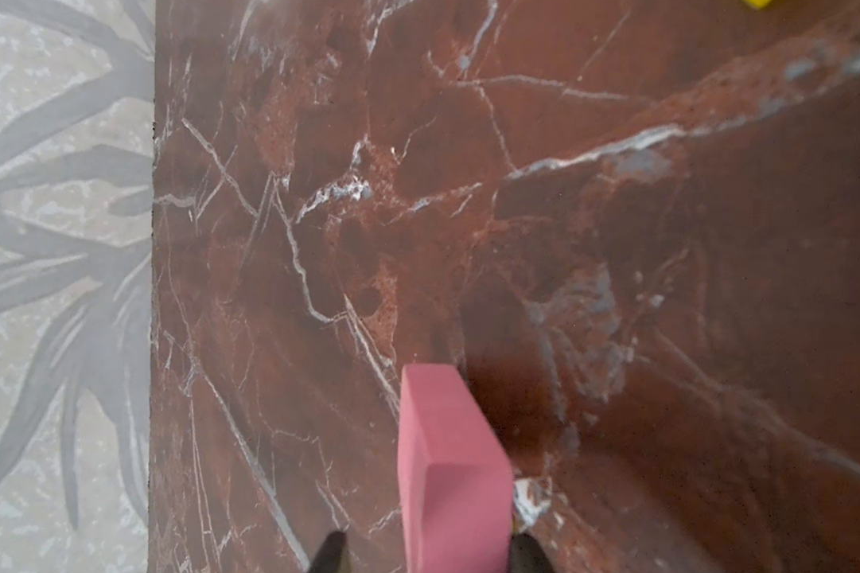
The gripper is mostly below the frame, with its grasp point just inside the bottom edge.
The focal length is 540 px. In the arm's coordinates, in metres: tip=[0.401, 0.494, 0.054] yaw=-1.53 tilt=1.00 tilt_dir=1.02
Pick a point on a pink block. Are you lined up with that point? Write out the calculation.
Pink block: pixel (452, 504)
Spot straight below the gripper: (428, 553)
Gap right in the picture ≈ 0.009 m
Gap up in the picture ≈ 0.012 m
Picture right, in the arm's axes = (cos(yaw), sin(yaw)) = (cos(-1.53), sin(-1.53)) = (0.041, -0.999)
Picture up, in the arm's axes = (-sin(yaw), cos(yaw)) = (0.999, 0.041)
Move = gap right · picture right + gap up · picture up = 0.009 · (0.041, -0.999) + 0.012 · (0.999, 0.041) = (0.012, -0.008) m
Goal = tip + move = (0.401, 0.494) + (0.012, -0.008) = (0.413, 0.486) m
Length of the move = √(0.012² + (-0.008)²) = 0.014 m
Lined up (within 0.02 m)? 0.014 < 0.02, so yes
